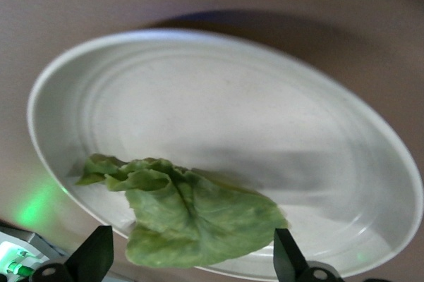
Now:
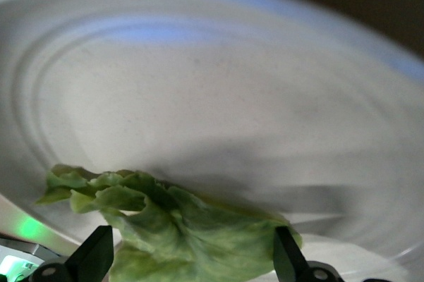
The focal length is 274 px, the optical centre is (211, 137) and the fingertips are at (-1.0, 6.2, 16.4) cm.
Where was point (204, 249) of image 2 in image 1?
[208, 229]
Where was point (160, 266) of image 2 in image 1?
[169, 243]
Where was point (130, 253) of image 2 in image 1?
[143, 232]
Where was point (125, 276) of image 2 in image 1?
[139, 250]
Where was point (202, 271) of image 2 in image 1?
[205, 248]
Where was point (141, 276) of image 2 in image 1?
[153, 250]
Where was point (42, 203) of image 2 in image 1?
[80, 184]
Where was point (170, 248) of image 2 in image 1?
[181, 225]
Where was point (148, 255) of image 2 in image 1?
[159, 234]
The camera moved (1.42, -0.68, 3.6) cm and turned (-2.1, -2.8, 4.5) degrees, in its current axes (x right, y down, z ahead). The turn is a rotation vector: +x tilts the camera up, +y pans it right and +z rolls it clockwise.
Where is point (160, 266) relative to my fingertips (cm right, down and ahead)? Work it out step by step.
Same point in image 1: (169, 243)
Lens distortion: small
Without the rotation = (169, 243) rotated by (2.1, 2.8, -4.5) degrees = (191, 233)
Parallax in y = 233 - 266 = -33 px
Pixels from centre = 233 - 137 = 96 px
Depth = (focal length * move down - pixels from centre * move ahead) / parallax = (274 * (-0.68) - 96 * 3.6) / (-33) = (-186.32 - 345.6) / (-33) = -531.92 / (-33) = 16.1 cm
Right of the camera = (x - centre x) * depth / focal length = (160 - 211) * 16.1 / 274 = -3.0 cm
Down from the camera = (y - centre y) * depth / focal length = (266 - 137) * 16.1 / 274 = 7.6 cm
From the fingertips = (right, down, depth) - fingertips = (-3.0, 7.6, 16.1) - (-1.0, 6.2, 16.4) = (-2.0, 1.4, -0.3) cm
Between the fingers? maybe
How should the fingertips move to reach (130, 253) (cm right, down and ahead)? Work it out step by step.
Same point in image 1: (143, 232)
Lens distortion: small
Without the rotation = (143, 232) rotated by (2.1, 2.8, -4.5) degrees = (165, 224)
Parallax in x = 165 - 130 = 35 px
Pixels from centre = 165 - 211 = -46 px
Depth = (focal length * move right - pixels from centre * move ahead) / parallax = (274 * 1.42 - (-46) * 3.6) / 35 = (389.08 - (-165.6)) / 35 = 554.68 / 35 = 15.8 cm
Right of the camera = (x - centre x) * depth / focal length = (130 - 211) * 15.8 / 274 = -4.7 cm
Down from the camera = (y - centre y) * depth / focal length = (253 - 137) * 15.8 / 274 = 6.7 cm
From the fingertips = (right, down, depth) - fingertips = (-4.7, 6.7, 15.8) - (-1.0, 6.2, 16.4) = (-3.7, 0.5, -0.6) cm
Between the fingers? maybe
